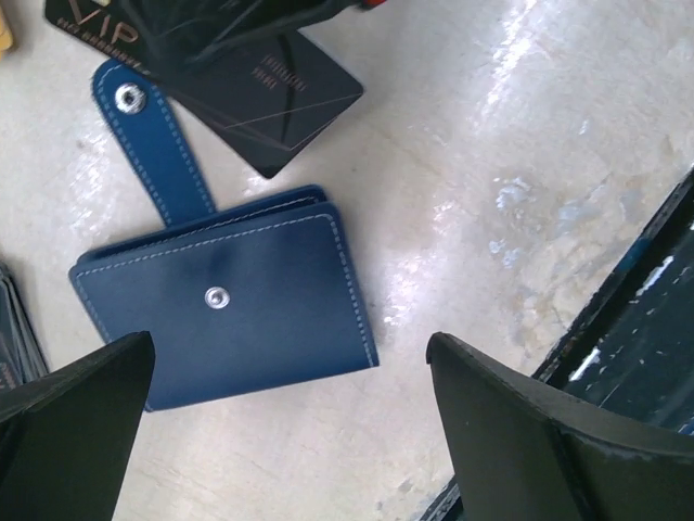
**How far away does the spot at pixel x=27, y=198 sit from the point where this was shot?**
17.0 cm.

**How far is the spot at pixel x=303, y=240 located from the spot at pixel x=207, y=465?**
14.1 cm.

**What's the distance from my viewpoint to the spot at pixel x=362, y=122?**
16.2 cm.

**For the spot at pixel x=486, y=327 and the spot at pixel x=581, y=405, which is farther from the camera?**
The spot at pixel x=486, y=327.

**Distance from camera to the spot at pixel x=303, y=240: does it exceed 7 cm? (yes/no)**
Yes.

